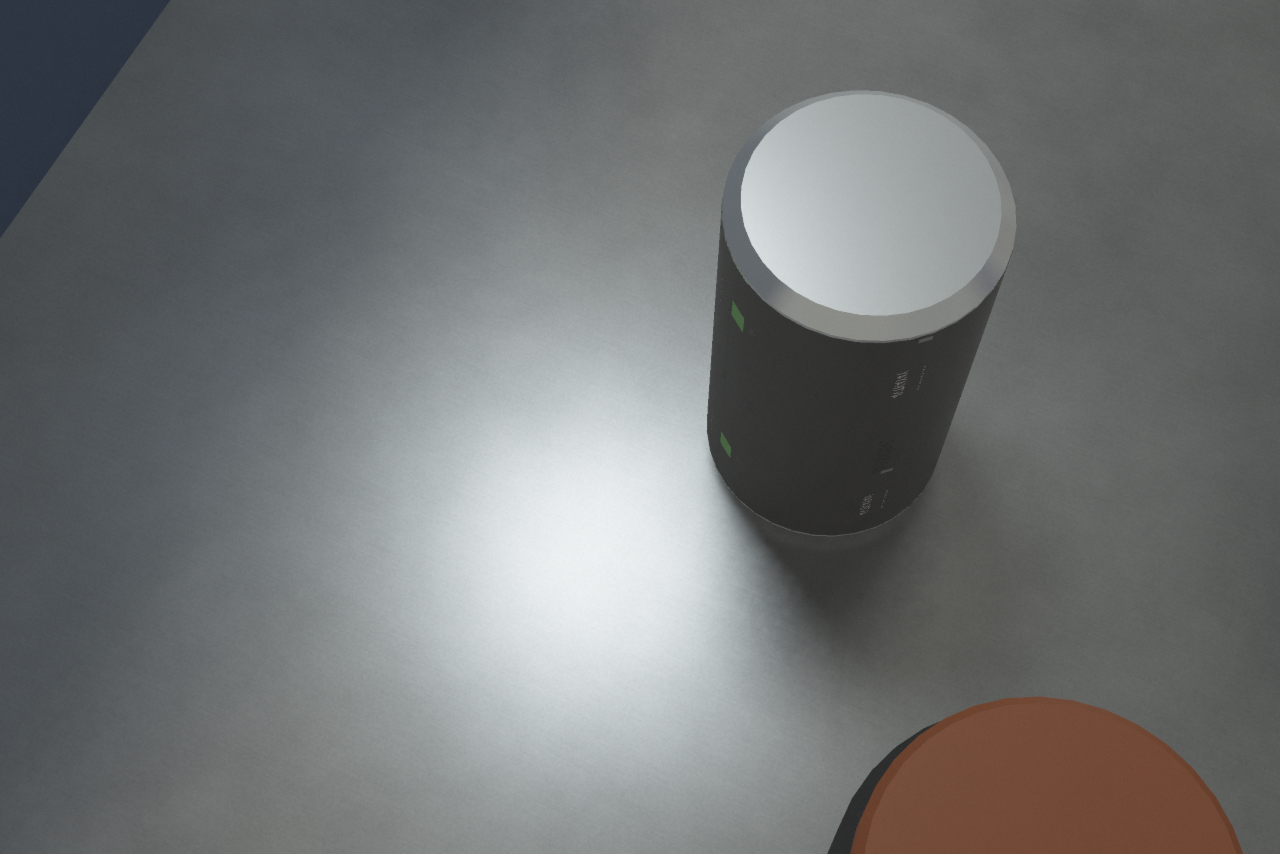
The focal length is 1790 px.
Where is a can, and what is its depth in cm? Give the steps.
Position in the image: (850, 305)
Edge pixels: (717, 266), (973, 357)
Span in pixels = √((973 - 717)² + (357 - 266)²) = 272 px
True span ≈ 6.4 cm
Distance = focal length · true span / span in pixels = 1790 · 6.4 / 272 = 42.1 cm
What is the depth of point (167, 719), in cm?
47.4
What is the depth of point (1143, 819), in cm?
35.4
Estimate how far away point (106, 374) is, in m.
0.518
